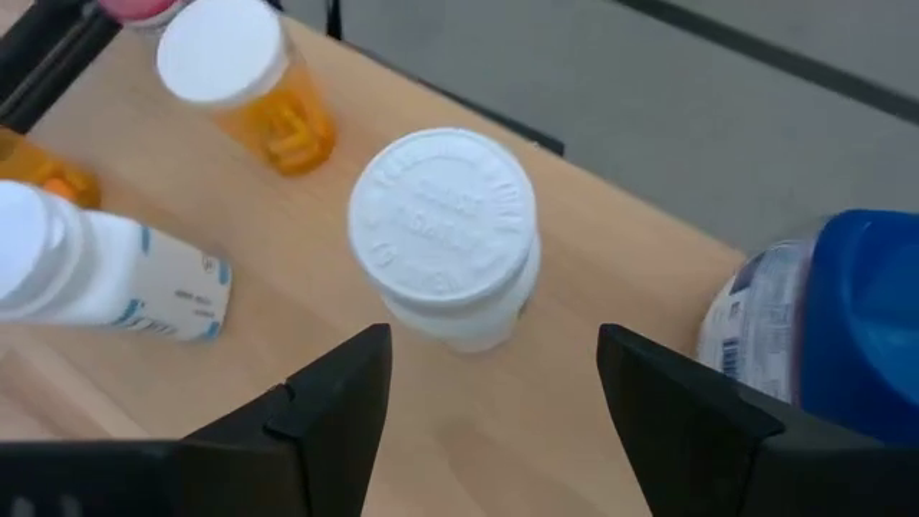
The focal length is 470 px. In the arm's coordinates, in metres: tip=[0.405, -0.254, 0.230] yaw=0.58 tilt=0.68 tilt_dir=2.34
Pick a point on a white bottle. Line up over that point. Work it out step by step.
White bottle: at (96, 272)
Going straight down, the gripper lands at: (513, 368)
Gap right in the picture: about -0.120 m
Gap up in the picture: about 0.023 m
Picture right, in the arm's axes = (cos(yaw), sin(yaw)) = (cos(0.58), sin(0.58)) = (0.836, 0.548)
Picture up, in the arm's axes = (-sin(yaw), cos(yaw)) = (-0.548, 0.836)
Move = gap right * picture right + gap up * picture up = -0.120 * (0.836, 0.548) + 0.023 * (-0.548, 0.836) = (-0.113, -0.047) m
New position = tip + move = (0.405, -0.254) + (-0.113, -0.047) = (0.292, -0.301) m
Distance to move = sqrt((-0.113)^2 + (-0.047)^2) = 0.122 m
Lined up before moving (within 0.02 m)? 0.122 >= 0.02, so no
